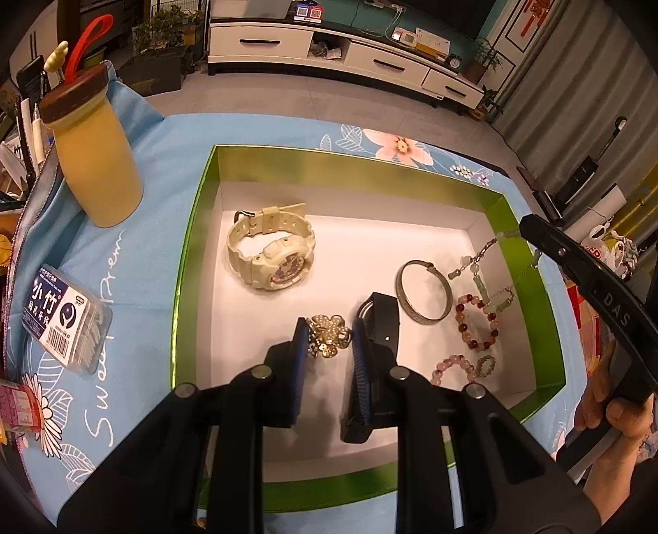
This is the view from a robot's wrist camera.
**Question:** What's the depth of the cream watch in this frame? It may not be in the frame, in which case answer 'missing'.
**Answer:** 0.152 m.

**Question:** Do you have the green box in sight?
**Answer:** Yes.

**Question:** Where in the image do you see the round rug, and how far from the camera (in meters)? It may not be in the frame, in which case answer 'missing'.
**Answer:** missing

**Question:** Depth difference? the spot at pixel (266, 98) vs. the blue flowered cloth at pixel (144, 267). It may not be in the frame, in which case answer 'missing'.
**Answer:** 0.932 m.

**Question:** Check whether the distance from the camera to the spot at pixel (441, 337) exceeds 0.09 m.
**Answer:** Yes.

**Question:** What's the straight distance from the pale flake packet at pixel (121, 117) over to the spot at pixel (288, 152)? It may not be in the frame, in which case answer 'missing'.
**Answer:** missing

